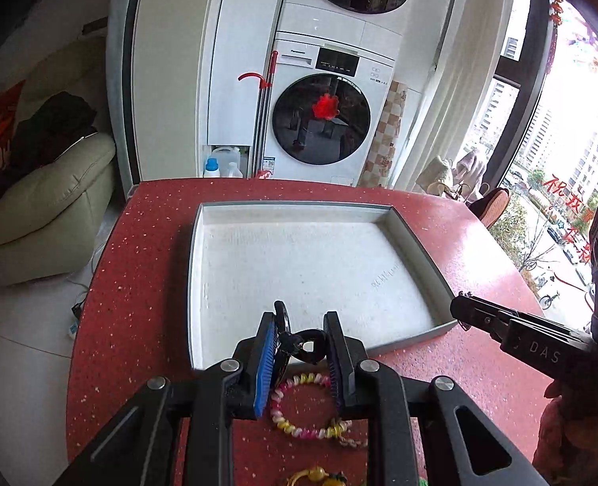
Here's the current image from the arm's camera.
From where the picture was taken, the point at (256, 304) is about 243 mm away.
The point at (345, 356) lies at a distance from the washing machine at (322, 119) of about 1213 mm.
The camera is separated from the grey tray at (192, 286) by 212 mm.
Seen from the camera, the point at (201, 327) lies at a depth of 210 mm.
The direct distance between the point at (201, 327) and the grey tray at (192, 286) works out to 40 mm.
The distance from the camera to the washing machine at (322, 119) is 1100 mm.
Checking the point at (278, 325) against the point at (315, 321), the one with less depth is the point at (278, 325).
